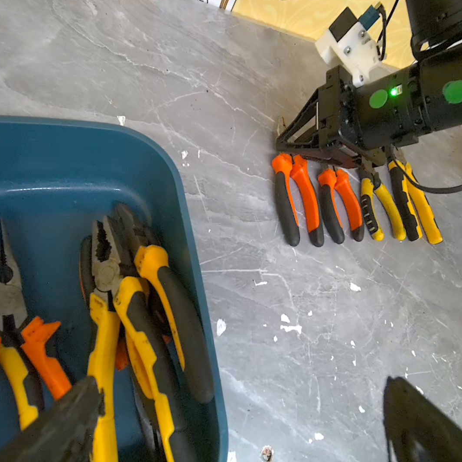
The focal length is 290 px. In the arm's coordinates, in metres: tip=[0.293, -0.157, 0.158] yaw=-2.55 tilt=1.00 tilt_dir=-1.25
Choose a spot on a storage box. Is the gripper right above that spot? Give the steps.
Storage box: at (36, 175)
Spot straight below the gripper: (180, 390)
Error right in the image ≈ -0.116 m
Error up in the image ≈ 0.138 m
Image right, in the arm's axes = (cos(yaw), sin(yaw)) = (cos(-2.55), sin(-2.55)) = (-0.830, -0.558)
Image up, in the arm's axes = (-sin(yaw), cos(yaw)) = (0.558, -0.830)
Move = error right × image right + error up × image up = -0.116 × (-0.830, -0.558) + 0.138 × (0.558, -0.830) = (0.173, -0.050) m
Target = tip + move = (0.293, -0.157) + (0.173, -0.050) = (0.466, -0.207) m
Length of the move = √(0.173² + (-0.050)²) = 0.180 m
Lined up (within 0.02 m)? 0.180 ≥ 0.02, so no
